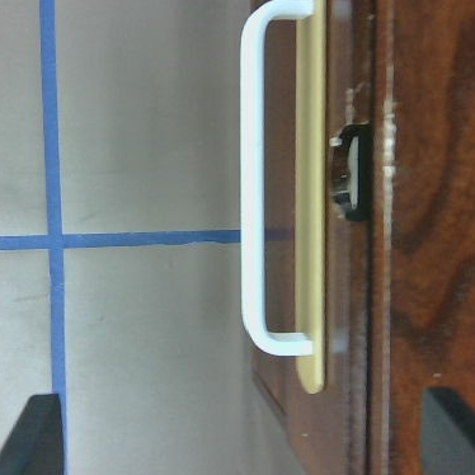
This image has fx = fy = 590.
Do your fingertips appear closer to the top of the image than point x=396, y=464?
Yes.
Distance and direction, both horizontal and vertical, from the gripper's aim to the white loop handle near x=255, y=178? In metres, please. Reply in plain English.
That's 0.017 meters to the right and 0.051 meters up.
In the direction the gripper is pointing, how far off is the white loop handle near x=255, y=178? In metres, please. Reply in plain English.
Estimated 0.121 meters.
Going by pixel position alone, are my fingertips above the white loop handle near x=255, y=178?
No.
